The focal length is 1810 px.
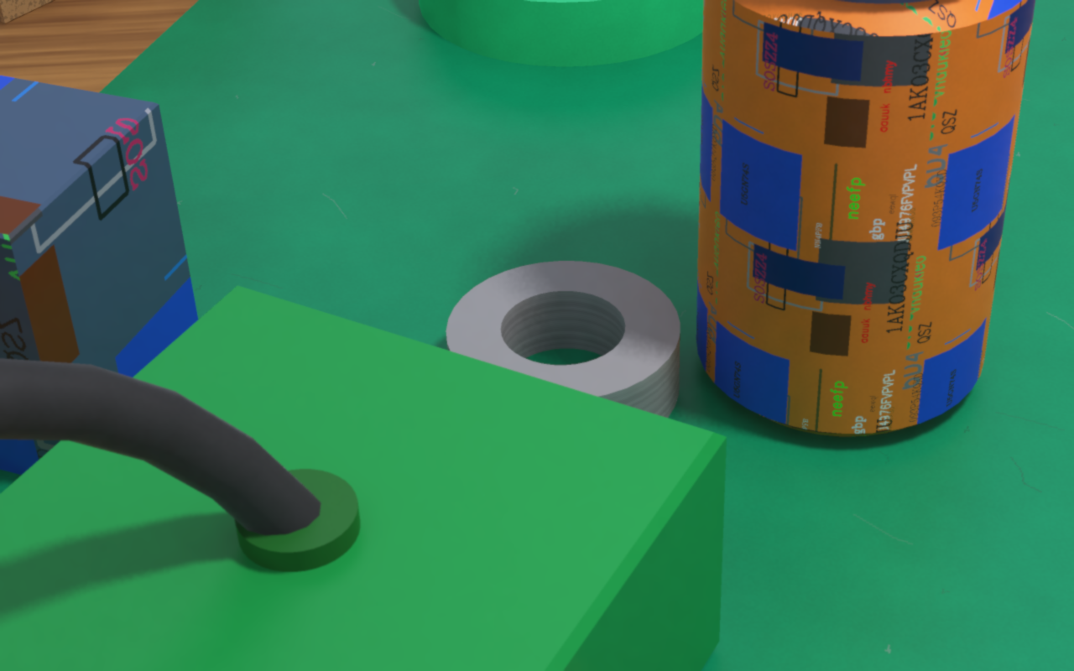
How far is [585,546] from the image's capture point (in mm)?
336

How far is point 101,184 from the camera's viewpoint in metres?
0.43

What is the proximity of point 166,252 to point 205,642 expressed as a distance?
0.17 metres

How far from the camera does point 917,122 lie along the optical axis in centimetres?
39.4

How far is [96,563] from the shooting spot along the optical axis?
33.7 centimetres

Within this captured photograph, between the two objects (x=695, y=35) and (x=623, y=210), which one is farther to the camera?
(x=695, y=35)

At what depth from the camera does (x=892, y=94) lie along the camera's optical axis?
15.32 inches

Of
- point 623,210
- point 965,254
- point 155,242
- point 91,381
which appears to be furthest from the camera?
point 623,210

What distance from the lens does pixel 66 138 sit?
1.435ft

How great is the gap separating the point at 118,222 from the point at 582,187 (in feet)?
0.53

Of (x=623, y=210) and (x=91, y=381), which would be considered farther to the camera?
(x=623, y=210)

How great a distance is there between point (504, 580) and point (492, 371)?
6.2 cm

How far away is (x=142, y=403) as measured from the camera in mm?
307

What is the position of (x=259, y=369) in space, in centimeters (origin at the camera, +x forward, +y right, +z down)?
(38.2, -5.9, 0.7)

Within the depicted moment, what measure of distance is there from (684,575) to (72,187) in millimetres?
172

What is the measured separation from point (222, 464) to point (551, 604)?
0.209 feet

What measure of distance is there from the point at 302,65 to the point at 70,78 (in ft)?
0.26

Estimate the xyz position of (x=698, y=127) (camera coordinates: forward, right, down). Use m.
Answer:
(0.579, 0.052, -0.067)

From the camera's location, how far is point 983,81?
395 mm

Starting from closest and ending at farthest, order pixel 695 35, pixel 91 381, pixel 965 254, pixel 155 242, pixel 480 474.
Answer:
pixel 91 381, pixel 480 474, pixel 965 254, pixel 155 242, pixel 695 35

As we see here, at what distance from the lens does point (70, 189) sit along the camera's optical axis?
0.42 m

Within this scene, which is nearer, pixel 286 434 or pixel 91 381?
pixel 91 381

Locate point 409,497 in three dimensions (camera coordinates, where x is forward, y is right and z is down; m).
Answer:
(0.348, -0.025, 0.031)
